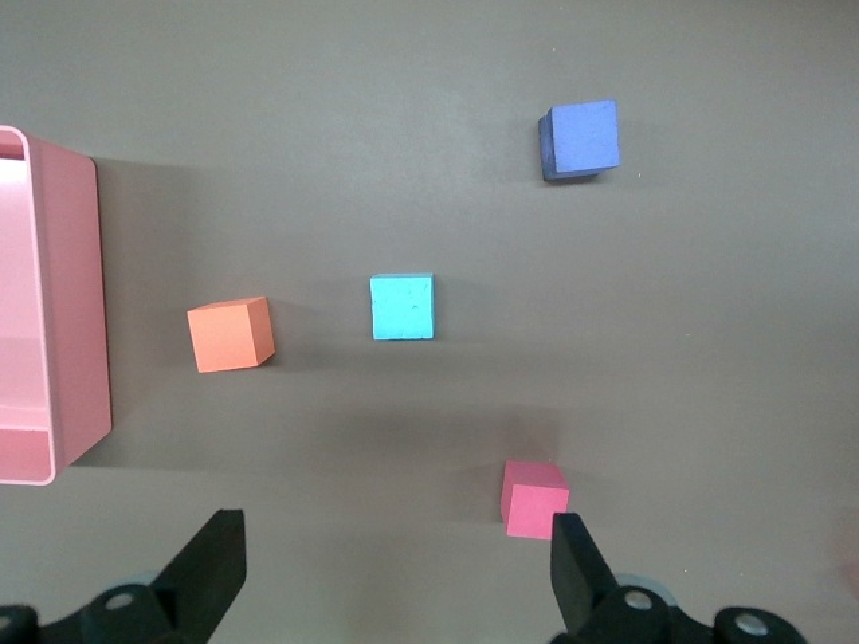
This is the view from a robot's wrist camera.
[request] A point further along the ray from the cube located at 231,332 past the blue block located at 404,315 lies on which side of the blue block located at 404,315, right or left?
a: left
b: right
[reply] b
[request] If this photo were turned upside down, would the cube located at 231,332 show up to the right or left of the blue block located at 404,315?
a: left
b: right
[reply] b
